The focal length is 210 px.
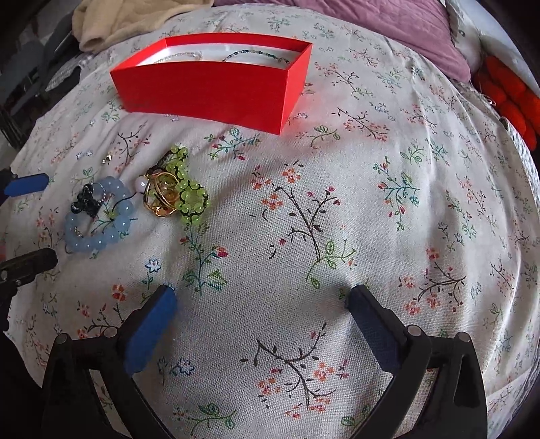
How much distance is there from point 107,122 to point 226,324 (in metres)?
0.239

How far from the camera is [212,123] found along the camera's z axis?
155mm

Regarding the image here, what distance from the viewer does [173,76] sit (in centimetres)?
12.2

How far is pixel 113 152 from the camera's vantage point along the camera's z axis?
0.146 meters

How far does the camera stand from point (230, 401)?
7.6 cm

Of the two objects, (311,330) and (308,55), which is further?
(308,55)

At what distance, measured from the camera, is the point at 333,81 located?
0.188m

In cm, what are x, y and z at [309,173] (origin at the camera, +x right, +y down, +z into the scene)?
(3.0, -3.5, 13.0)

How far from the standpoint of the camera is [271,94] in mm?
120

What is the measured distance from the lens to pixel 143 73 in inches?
4.73

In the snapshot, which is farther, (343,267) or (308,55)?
(308,55)

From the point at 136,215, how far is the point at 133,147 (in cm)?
7.1

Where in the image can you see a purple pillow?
(387, 30)

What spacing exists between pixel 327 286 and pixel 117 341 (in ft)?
0.339

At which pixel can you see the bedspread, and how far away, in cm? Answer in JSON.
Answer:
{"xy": [371, 202], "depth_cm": 12.6}

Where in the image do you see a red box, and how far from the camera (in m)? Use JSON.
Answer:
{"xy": [209, 88], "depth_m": 0.127}

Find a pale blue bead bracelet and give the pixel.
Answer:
(111,236)

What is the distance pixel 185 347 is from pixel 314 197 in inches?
4.45

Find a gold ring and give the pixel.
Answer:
(162,195)

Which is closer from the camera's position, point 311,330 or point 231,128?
point 311,330

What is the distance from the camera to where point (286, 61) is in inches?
5.65

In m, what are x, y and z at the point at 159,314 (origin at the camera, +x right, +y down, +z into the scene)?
(-0.049, 0.040, 0.082)
